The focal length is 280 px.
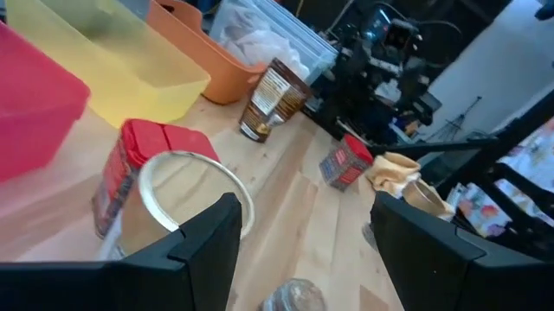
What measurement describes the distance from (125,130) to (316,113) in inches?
23.87

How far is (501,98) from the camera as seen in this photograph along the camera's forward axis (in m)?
4.512

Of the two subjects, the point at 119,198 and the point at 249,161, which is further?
the point at 249,161

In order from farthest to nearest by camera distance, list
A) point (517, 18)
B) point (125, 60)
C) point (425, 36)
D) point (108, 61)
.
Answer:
point (517, 18), point (425, 36), point (125, 60), point (108, 61)

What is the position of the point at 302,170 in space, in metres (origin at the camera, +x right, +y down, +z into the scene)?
(0.040, 0.021, 0.488)

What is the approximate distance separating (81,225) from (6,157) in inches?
2.53

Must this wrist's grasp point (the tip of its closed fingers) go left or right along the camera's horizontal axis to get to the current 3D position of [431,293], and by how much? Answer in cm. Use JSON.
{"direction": "right", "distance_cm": 2.8}

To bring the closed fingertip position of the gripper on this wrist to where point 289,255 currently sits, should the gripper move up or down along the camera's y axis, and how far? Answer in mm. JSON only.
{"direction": "down", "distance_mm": 90}

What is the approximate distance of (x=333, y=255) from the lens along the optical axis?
36.2 cm

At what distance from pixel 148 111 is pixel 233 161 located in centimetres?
12.9

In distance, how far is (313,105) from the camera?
76.8cm

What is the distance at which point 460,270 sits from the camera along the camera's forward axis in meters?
0.060

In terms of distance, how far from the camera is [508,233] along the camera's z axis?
2.461ft

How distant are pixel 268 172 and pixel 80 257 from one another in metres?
0.263

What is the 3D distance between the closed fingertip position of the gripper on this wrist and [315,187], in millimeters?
363

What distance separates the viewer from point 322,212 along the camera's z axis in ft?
1.385

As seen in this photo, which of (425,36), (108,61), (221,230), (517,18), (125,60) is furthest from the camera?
(517,18)

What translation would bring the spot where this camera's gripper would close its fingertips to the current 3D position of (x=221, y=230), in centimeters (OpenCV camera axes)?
(-2.6, 0.1, -3.2)

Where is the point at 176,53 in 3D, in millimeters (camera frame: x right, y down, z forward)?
(-139, -141, 375)

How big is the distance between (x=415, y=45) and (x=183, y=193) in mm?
594

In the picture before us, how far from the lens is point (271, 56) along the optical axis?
1.847 feet

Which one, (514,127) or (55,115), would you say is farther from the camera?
(514,127)

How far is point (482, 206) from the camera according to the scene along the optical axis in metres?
2.923

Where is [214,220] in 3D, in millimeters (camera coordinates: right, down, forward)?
(-19, 18, 79)

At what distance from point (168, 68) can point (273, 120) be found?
0.555 feet

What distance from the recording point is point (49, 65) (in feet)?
0.689

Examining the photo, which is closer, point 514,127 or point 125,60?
point 125,60
